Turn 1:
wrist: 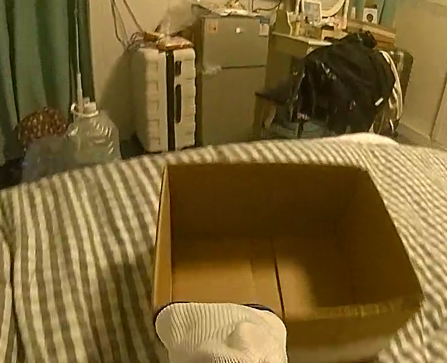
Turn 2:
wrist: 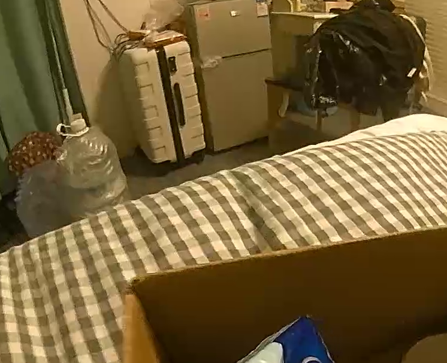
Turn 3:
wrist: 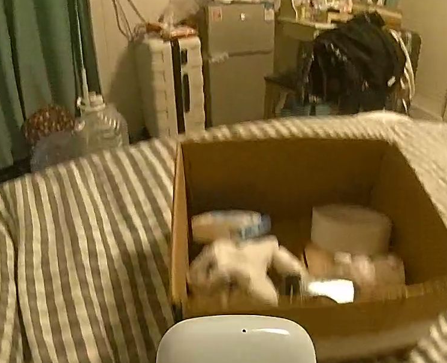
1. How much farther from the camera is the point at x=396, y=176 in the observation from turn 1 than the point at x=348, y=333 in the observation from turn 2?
1.5 feet
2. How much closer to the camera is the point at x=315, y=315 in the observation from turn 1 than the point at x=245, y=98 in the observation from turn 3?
6.0 feet
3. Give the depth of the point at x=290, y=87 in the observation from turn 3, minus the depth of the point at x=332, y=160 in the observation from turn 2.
3.9 feet
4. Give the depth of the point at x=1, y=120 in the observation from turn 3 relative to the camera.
6.3 feet
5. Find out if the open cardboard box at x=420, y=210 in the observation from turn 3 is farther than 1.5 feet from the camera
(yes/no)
no
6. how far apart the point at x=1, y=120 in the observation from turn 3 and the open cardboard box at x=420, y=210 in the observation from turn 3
7.4 feet
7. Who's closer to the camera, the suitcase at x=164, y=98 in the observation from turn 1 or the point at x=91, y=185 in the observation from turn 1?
the point at x=91, y=185 in the observation from turn 1
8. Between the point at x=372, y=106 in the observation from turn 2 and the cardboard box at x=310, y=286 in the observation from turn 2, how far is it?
4.0 feet
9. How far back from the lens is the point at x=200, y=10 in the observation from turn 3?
6.1 feet
